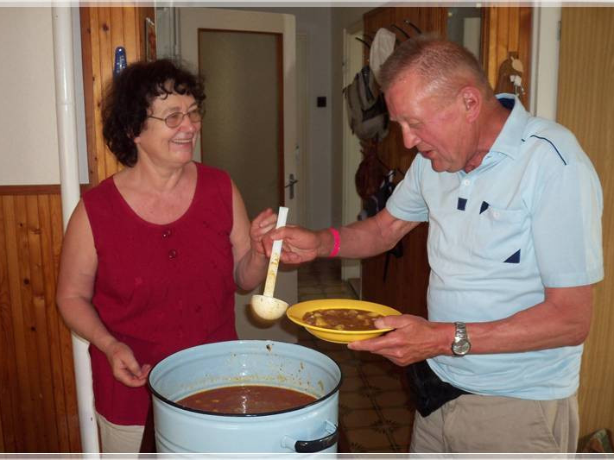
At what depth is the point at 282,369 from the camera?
114cm

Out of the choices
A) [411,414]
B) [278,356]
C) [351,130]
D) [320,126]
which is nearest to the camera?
[278,356]

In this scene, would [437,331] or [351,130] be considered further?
[351,130]

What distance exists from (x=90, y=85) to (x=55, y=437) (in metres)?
1.32

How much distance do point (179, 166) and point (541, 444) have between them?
1101 mm

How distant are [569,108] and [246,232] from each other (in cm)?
151

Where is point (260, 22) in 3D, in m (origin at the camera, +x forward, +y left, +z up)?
(3.70, 0.29, 1.31)

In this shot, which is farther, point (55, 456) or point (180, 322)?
point (55, 456)

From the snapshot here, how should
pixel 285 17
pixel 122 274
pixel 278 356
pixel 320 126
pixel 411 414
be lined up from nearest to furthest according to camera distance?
1. pixel 278 356
2. pixel 122 274
3. pixel 411 414
4. pixel 285 17
5. pixel 320 126

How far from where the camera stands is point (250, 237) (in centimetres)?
163

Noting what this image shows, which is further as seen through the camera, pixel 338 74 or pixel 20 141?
pixel 338 74

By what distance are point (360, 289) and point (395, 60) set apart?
12.3 feet

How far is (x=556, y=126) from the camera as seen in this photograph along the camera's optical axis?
124 centimetres

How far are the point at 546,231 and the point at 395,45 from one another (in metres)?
2.63

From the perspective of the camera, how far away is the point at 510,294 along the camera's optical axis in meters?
1.27

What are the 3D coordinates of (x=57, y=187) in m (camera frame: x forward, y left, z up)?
(2.11, 0.90, 0.15)

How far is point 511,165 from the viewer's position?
4.08ft

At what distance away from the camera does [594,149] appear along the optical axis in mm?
2380

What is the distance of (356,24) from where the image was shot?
16.3 feet

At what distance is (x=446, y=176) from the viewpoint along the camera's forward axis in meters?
1.40

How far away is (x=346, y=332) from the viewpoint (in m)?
1.15

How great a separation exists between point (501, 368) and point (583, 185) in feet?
1.44

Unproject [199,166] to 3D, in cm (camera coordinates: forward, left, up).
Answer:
(166, 30, 18)
